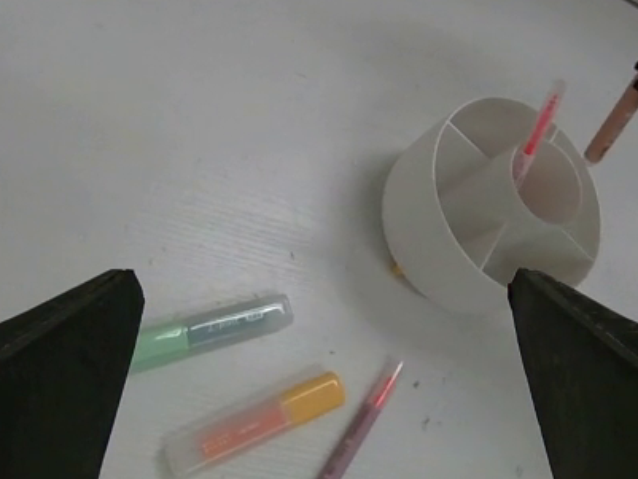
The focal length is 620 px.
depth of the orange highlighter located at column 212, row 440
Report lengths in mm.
369 millimeters

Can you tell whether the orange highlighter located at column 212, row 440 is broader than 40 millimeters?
no

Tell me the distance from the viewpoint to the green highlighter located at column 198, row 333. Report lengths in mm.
383 millimeters

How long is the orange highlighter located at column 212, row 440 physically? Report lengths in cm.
11.5 centimeters

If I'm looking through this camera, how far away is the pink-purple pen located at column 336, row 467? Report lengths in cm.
40.5 centimeters

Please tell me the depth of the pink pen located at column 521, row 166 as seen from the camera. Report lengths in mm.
411 millimeters

